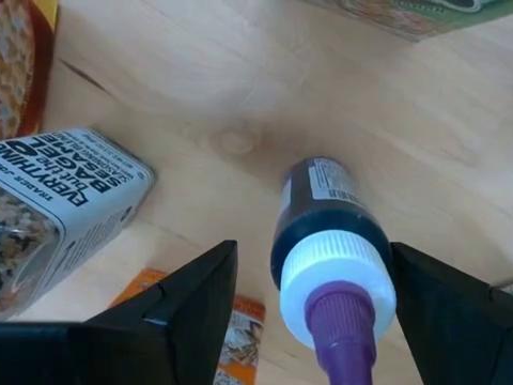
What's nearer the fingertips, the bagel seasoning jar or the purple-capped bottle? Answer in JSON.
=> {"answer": "purple-capped bottle"}
